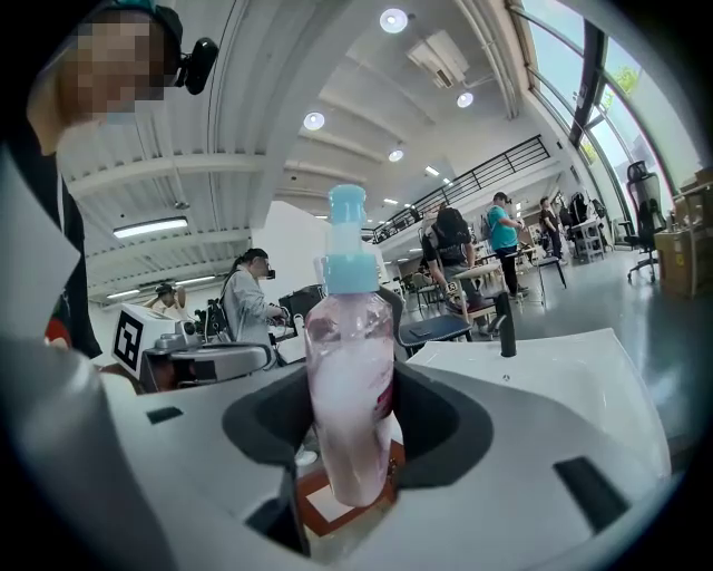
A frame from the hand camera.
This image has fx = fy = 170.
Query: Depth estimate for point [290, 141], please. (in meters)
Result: 1.30
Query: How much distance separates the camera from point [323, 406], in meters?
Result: 0.08
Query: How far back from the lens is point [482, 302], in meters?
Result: 1.06
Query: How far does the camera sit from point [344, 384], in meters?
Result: 0.07
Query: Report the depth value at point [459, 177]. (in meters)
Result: 4.57
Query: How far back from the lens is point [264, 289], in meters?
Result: 2.76
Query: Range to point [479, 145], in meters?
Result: 3.69
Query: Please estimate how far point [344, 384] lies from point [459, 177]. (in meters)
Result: 6.74
